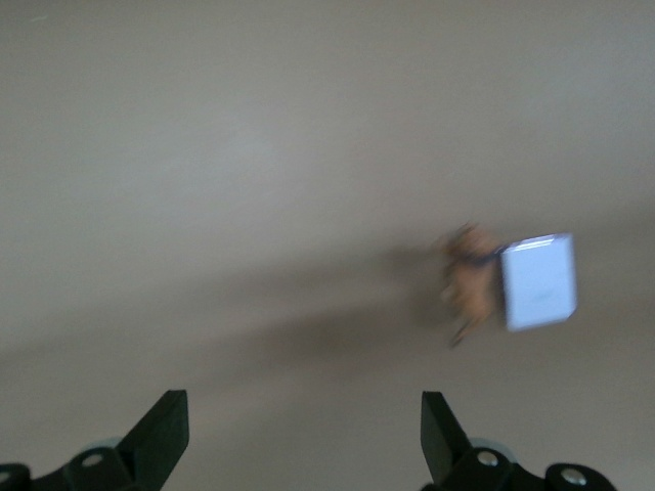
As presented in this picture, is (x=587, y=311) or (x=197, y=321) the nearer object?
(x=197, y=321)

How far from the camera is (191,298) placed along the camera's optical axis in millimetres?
373

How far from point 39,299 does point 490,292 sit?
43.4 cm

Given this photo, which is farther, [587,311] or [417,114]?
[587,311]

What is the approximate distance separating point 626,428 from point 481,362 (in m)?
0.199

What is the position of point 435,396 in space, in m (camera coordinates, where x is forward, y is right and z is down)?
(0.142, 0.038, 0.053)

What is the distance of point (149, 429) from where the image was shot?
12.0 centimetres

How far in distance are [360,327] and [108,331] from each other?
23.8 cm

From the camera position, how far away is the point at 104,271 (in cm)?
36.0

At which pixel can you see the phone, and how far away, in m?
(539,282), 0.407 m

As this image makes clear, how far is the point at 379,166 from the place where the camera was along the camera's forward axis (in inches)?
15.04

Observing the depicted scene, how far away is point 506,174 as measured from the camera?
0.399 meters

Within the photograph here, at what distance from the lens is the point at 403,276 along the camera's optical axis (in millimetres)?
397

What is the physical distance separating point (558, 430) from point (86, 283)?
51.2cm

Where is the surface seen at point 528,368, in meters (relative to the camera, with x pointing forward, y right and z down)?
(0.426, 0.214, 0.129)

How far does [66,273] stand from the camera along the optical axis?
35.6cm

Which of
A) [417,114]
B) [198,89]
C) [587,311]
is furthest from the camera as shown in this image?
[587,311]

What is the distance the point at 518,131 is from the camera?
0.396 metres

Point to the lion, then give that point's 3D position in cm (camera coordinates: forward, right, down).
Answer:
(469, 282), at (37.7, 13.2, 3.1)
